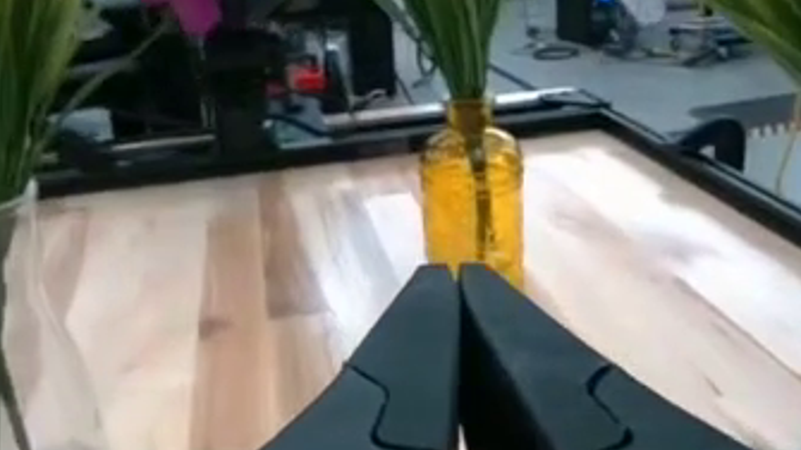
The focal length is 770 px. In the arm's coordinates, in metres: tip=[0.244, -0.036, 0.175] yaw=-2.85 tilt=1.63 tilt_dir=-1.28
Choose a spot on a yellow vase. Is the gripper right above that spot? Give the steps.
Yellow vase: at (474, 163)
Where the gripper would land: below the image
Error right in the image ≈ 0.042 m
Error up in the image ≈ 0.385 m
Image right, in the arm's axes = (cos(yaw), sin(yaw)) = (cos(-2.85), sin(-2.85)) = (-0.958, -0.287)
Image up, in the arm's axes = (-sin(yaw), cos(yaw)) = (0.287, -0.958)
Move = error right × image right + error up × image up = 0.042 × (-0.958, -0.287) + 0.385 × (0.287, -0.958) = (0.070, -0.381) m
Target = tip + move = (0.244, -0.036) + (0.070, -0.381) = (0.314, -0.417) m
Length of the move = √(0.070² + (-0.381)²) = 0.387 m
Lined up (within 0.02 m)? 0.387 ≥ 0.02, so no
